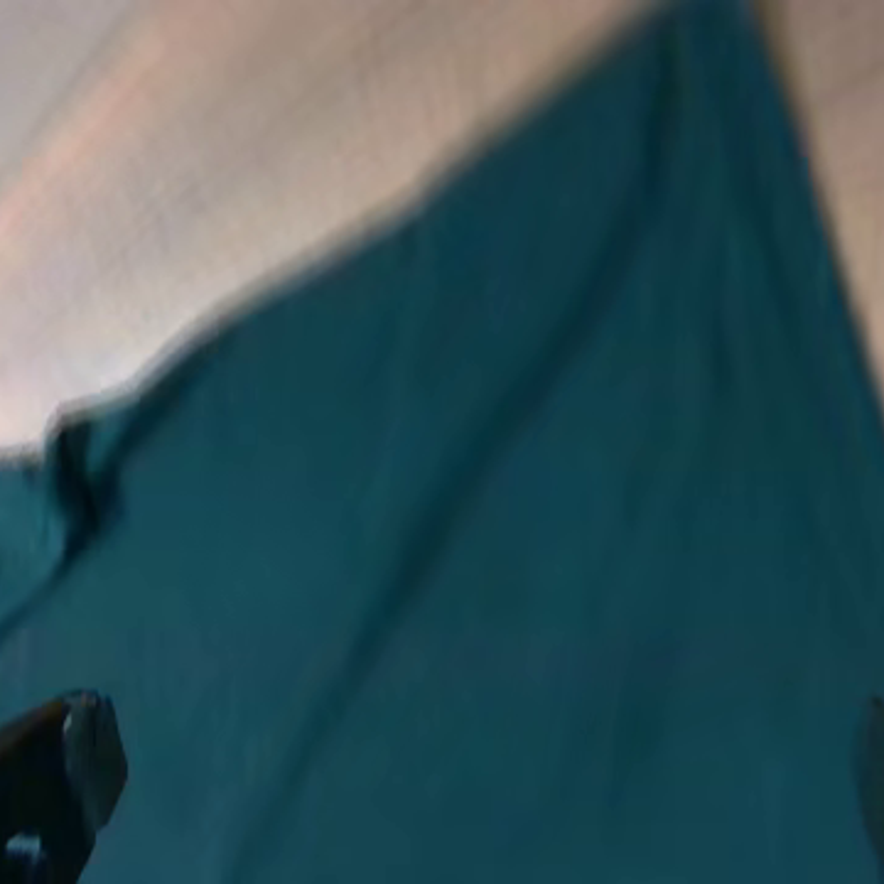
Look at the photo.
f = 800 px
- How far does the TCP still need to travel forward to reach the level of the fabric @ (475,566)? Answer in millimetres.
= 189
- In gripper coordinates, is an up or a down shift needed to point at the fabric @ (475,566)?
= down
